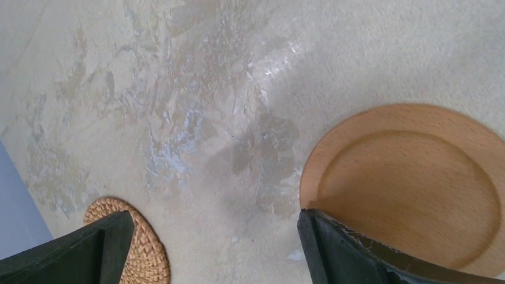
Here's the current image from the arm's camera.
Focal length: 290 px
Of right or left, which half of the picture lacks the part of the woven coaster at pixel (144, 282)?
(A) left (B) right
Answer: B
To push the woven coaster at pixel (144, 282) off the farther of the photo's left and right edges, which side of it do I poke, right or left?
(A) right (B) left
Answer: B
